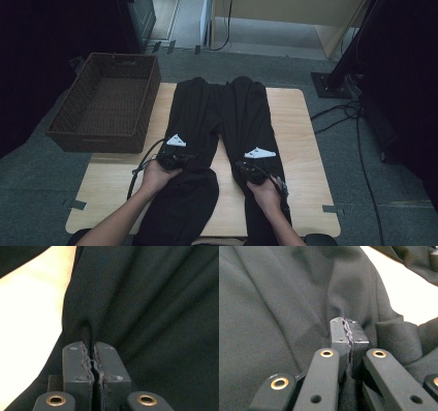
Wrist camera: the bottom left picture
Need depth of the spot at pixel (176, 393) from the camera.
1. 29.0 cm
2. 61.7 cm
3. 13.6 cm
3. 13.6 cm
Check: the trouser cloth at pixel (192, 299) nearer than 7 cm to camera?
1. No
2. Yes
1. No
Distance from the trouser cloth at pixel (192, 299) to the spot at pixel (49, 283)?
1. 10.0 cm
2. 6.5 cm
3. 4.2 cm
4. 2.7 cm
1. 10.0 cm
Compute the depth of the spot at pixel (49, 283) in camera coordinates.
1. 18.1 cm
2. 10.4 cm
1. 18.1 cm
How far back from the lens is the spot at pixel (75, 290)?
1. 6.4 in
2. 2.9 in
1. 6.4 in
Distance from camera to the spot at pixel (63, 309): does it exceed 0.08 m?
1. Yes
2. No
1. Yes
